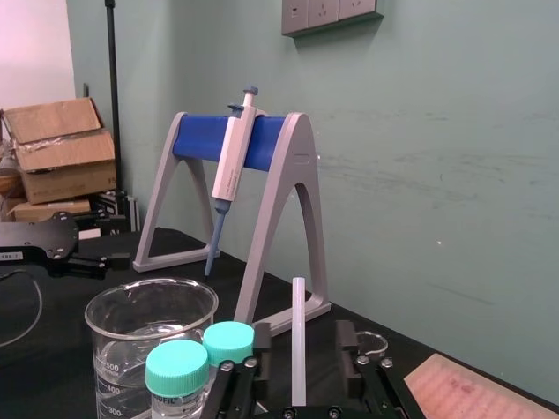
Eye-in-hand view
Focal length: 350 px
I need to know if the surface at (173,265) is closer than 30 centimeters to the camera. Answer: Nope.
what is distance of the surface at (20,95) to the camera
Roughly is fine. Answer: 216 centimeters.
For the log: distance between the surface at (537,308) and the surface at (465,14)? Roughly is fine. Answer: 50 centimeters.
